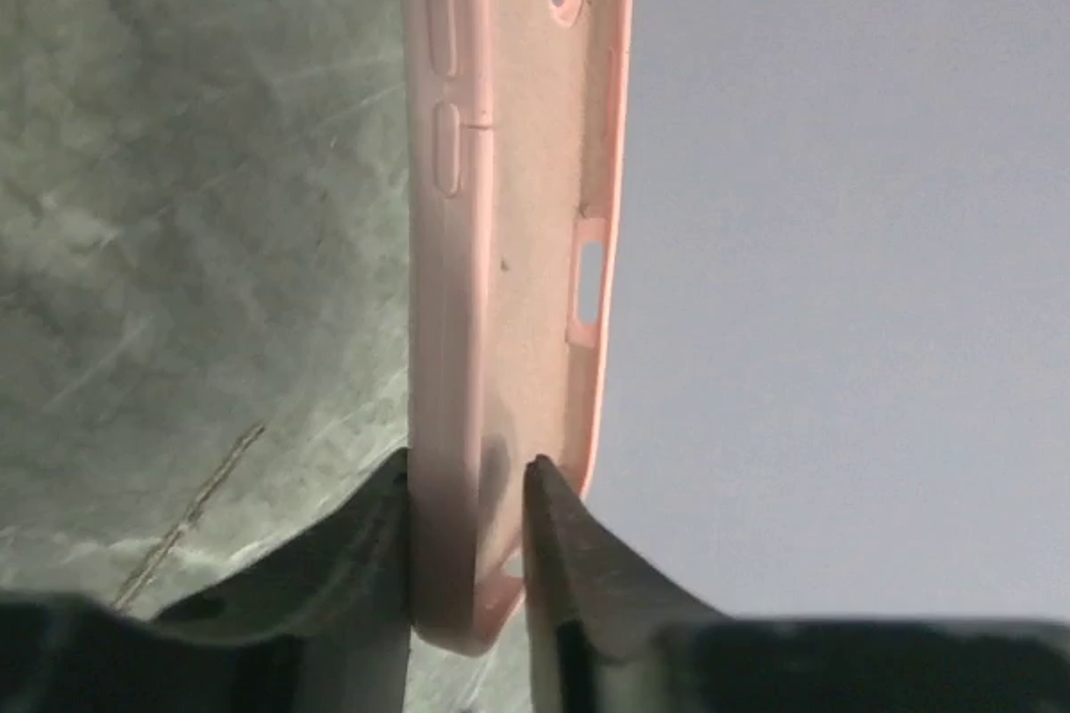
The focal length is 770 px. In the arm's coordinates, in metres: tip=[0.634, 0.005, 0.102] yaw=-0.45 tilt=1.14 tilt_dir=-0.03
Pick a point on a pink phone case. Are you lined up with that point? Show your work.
Pink phone case: pixel (499, 295)
Spot straight below the gripper: (180, 369)
Offset right in the image ≈ -0.010 m, after correcting for the viewing angle (in raw pixels, the point is right of the landing spot)
Offset up in the image ≈ 0.042 m
Image right, in the arm's axes = (cos(yaw), sin(yaw)) = (cos(-0.45), sin(-0.45)) = (0.900, -0.435)
Image up, in the arm's axes = (-sin(yaw), cos(yaw)) = (0.435, 0.900)
Move = offset right × image right + offset up × image up = -0.010 × (0.900, -0.435) + 0.042 × (0.435, 0.900) = (0.009, 0.042) m
Target = tip + move = (0.634, 0.005) + (0.009, 0.042) = (0.643, 0.047) m
Length of the move = √(0.009² + 0.042²) = 0.043 m
Lined up (within 0.02 m)? 0.043 ≥ 0.02, so no
